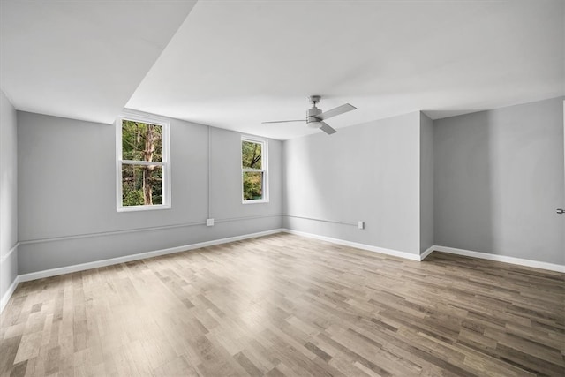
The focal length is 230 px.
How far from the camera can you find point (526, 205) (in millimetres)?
3557

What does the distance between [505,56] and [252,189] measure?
4800mm

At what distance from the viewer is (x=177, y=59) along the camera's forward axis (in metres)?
2.23

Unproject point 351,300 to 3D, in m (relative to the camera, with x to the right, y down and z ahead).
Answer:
(0.75, 1.21, 2.50)

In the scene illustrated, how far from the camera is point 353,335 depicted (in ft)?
6.25

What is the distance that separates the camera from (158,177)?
4.25 metres

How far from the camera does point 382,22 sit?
1731 millimetres

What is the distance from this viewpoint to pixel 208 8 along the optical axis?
157cm

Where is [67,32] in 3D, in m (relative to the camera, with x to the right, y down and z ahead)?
(-1.40, -1.02, 1.50)

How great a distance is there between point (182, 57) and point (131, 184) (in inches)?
105

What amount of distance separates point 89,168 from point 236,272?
2.71m

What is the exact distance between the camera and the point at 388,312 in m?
2.26

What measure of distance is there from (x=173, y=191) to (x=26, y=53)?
2.80m

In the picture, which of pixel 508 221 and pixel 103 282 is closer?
pixel 103 282

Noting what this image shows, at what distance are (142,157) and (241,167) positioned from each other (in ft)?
6.61

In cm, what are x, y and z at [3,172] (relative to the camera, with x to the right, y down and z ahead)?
(-295, -17, 245)

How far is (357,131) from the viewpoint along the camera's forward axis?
4.72 metres

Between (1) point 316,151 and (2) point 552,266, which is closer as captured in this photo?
(2) point 552,266

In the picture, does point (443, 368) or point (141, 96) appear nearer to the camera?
point (443, 368)

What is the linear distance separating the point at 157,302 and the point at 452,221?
4843 mm

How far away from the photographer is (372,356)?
1.67 metres

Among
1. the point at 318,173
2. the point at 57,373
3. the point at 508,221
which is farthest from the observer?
the point at 318,173

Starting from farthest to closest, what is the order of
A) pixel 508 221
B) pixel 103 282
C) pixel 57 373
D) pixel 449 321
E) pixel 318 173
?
pixel 318 173, pixel 508 221, pixel 103 282, pixel 449 321, pixel 57 373
